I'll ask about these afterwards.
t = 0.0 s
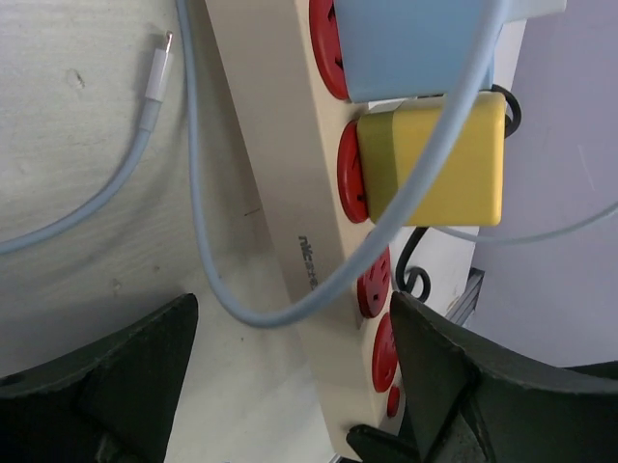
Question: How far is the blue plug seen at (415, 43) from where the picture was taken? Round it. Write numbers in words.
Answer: ten centimetres

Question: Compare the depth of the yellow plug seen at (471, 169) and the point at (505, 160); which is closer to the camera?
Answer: the yellow plug seen at (471, 169)

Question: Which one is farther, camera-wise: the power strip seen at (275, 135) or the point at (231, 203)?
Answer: the point at (231, 203)

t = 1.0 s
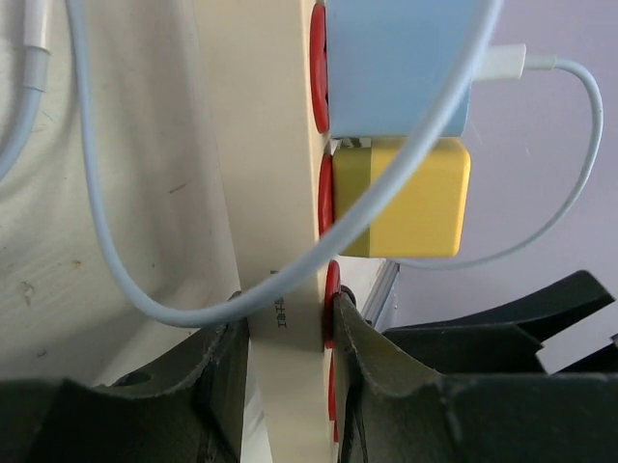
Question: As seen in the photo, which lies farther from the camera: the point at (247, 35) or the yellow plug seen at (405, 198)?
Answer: the yellow plug seen at (405, 198)

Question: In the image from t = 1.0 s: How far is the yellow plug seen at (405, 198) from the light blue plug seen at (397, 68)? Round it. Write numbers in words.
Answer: four centimetres

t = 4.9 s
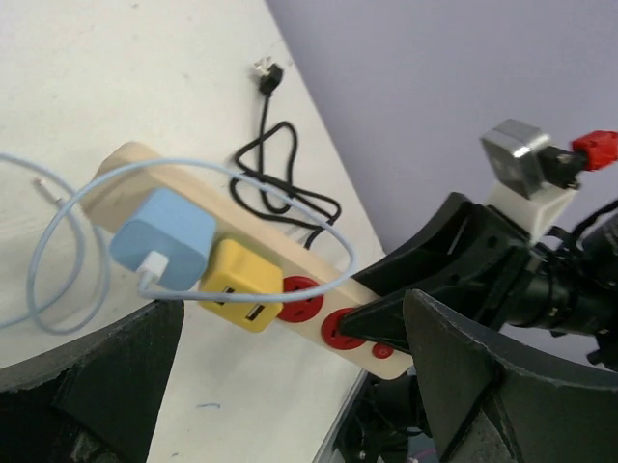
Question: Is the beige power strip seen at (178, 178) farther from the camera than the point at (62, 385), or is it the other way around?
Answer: the beige power strip seen at (178, 178)

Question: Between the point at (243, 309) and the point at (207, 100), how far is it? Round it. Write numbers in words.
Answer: thirty-three centimetres

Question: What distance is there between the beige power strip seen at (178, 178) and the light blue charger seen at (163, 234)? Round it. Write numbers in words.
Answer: five centimetres

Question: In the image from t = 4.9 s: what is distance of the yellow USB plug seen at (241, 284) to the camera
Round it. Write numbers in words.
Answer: eighteen centimetres

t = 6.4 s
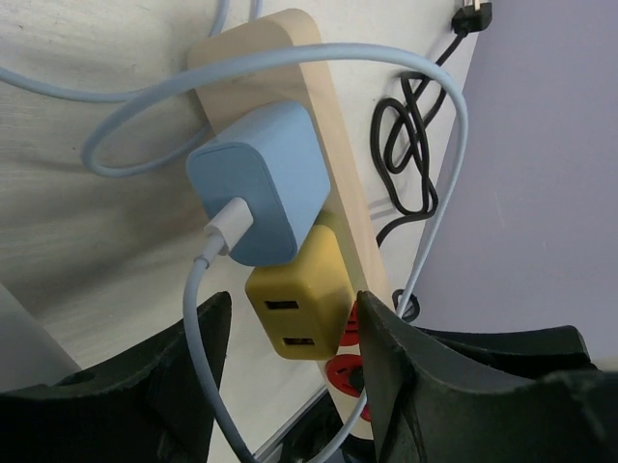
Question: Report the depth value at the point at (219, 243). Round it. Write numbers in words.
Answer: ten centimetres

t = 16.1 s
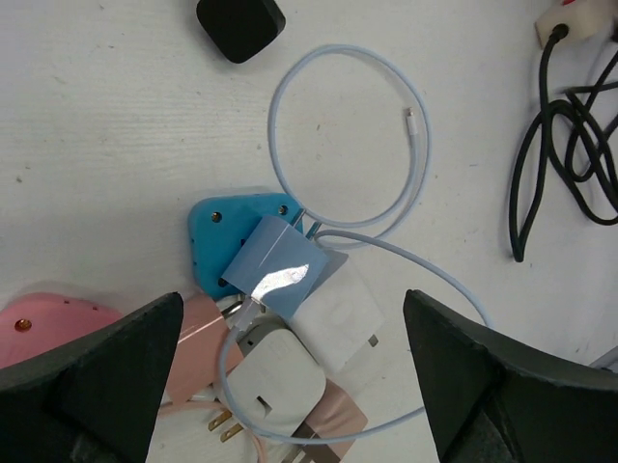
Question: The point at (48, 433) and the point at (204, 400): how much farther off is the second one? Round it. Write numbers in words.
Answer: fifteen centimetres

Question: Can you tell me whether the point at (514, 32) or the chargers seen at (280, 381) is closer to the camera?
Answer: the chargers seen at (280, 381)

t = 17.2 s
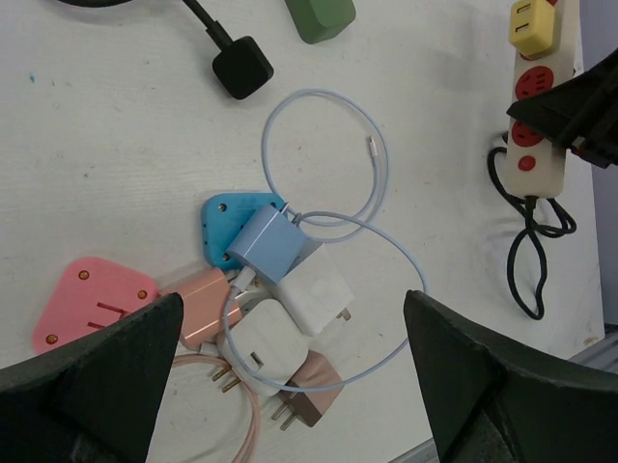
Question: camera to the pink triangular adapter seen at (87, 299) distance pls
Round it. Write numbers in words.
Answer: twenty-two centimetres

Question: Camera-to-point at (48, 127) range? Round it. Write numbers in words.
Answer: twenty-three centimetres

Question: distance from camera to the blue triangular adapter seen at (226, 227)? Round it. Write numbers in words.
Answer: twenty-seven centimetres

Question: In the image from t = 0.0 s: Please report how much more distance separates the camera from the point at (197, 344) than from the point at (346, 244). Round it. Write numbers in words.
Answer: three centimetres

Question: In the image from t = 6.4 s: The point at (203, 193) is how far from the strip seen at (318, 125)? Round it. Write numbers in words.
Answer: five centimetres

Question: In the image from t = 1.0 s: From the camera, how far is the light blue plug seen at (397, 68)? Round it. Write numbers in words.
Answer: eleven centimetres

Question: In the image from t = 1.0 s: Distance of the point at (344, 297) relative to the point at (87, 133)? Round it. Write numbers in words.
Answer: ten centimetres

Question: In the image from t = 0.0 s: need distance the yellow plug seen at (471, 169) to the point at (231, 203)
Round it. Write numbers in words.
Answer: nine centimetres

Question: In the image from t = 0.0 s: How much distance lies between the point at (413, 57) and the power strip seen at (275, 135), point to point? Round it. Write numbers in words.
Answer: four centimetres

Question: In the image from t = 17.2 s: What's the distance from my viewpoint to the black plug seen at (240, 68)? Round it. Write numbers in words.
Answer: twenty-seven centimetres

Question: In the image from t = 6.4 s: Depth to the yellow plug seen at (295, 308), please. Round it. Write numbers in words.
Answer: twelve centimetres

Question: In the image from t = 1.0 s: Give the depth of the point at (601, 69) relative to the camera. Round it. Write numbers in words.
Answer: forty-three centimetres

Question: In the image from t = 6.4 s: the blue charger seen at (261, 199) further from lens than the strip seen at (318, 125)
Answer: no

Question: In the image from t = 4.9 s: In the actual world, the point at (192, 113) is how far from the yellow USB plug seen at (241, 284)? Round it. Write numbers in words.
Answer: thirty centimetres

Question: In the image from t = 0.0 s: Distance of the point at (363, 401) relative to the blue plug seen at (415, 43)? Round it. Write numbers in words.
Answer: fourteen centimetres

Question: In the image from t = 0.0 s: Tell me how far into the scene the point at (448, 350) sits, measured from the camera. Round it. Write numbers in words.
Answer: nine centimetres

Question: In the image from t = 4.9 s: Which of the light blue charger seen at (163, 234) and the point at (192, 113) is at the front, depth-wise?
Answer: the light blue charger seen at (163, 234)

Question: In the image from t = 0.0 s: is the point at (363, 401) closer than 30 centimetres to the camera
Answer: yes

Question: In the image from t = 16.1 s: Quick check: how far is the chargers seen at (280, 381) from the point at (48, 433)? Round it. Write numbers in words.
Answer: seventeen centimetres

